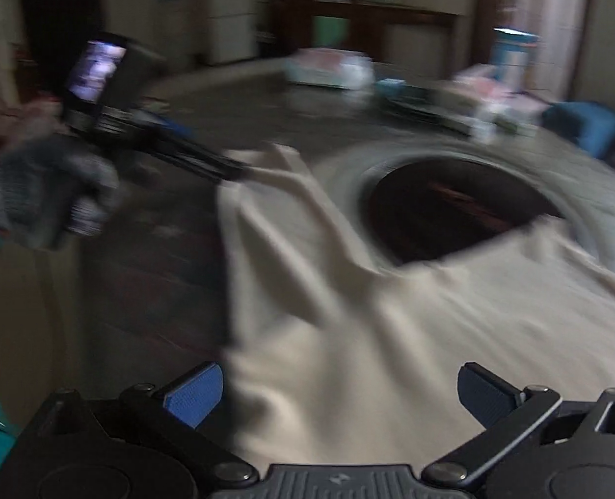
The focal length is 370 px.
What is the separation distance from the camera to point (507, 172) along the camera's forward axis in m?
0.392

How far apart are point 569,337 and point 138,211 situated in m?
0.395

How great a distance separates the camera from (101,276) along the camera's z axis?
272 millimetres

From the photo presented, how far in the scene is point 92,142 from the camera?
25.4 centimetres

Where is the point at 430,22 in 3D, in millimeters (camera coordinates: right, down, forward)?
(870, -1729, 2235)

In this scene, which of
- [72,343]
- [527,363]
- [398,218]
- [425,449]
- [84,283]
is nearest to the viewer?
[425,449]

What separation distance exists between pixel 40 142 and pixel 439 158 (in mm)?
424

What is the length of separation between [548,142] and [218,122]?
0.523m

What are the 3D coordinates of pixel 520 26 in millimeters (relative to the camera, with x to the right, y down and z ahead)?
(2435, -2753, 3194)

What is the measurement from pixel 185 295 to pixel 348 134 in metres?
0.310

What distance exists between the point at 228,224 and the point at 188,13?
4.657 metres

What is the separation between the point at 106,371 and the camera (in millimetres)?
203

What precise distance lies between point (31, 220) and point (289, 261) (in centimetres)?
23.8

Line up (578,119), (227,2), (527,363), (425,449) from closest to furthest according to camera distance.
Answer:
(425,449) < (527,363) < (578,119) < (227,2)

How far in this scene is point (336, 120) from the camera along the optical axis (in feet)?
1.641

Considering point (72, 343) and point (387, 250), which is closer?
point (72, 343)

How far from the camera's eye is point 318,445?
16.4 centimetres

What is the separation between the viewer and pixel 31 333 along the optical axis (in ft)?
0.741

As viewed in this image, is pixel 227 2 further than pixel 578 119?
Yes

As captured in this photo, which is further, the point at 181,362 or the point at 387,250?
the point at 387,250

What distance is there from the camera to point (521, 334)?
210mm

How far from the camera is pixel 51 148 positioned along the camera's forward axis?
0.790 ft

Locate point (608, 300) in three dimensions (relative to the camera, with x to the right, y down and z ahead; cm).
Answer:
(25.3, 3.8, 22.8)
